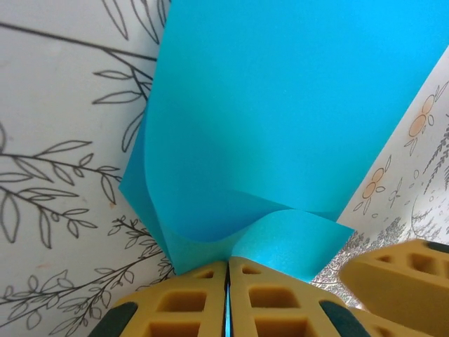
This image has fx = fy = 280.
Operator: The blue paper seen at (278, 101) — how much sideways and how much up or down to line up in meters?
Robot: right by 0.013 metres, up by 0.056 metres
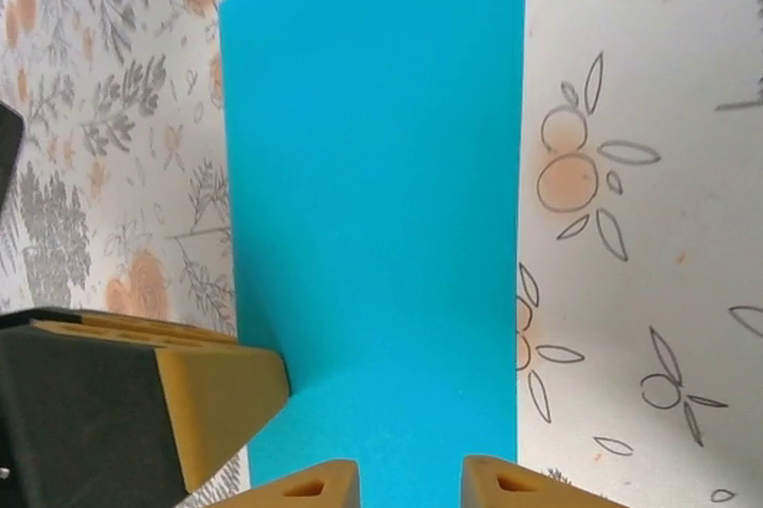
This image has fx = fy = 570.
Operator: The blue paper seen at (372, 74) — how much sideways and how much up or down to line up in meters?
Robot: left by 0.009 metres, up by 0.056 metres
